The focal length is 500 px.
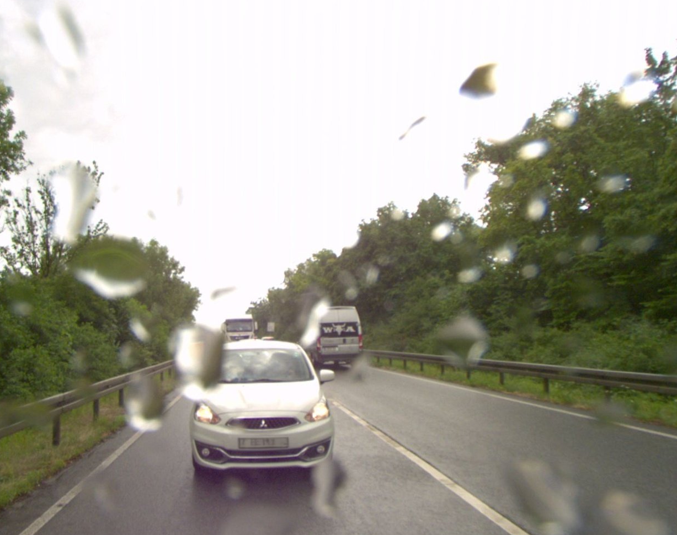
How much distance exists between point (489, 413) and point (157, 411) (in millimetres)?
7200

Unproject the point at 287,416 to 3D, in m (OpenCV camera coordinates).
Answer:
(-0.61, 1.71, 5.59)

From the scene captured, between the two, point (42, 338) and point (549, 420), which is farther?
point (42, 338)

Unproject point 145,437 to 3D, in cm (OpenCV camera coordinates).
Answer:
(-333, 289, 793)

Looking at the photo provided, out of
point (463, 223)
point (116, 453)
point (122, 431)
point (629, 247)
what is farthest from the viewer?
point (463, 223)

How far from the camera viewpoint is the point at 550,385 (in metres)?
12.4

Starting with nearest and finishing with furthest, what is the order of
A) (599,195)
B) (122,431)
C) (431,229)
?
(122,431) < (599,195) < (431,229)

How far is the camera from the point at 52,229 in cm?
2214

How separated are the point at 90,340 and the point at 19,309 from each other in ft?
8.65

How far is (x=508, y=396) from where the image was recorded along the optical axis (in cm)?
1298

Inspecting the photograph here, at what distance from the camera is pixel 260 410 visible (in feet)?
17.1

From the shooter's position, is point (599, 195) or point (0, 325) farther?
point (599, 195)

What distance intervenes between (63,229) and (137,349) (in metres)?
7.71

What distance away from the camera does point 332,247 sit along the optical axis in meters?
55.6

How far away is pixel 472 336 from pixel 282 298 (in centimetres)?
5665

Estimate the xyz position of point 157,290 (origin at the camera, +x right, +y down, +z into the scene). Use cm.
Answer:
(-1345, 161, 3543)

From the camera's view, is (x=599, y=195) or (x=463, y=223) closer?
(x=599, y=195)

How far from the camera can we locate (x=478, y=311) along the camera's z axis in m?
21.6

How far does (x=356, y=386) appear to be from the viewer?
616 inches

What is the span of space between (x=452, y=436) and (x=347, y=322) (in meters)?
12.8

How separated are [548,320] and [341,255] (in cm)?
2871

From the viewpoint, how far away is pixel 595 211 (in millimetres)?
19645

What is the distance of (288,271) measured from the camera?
7476cm
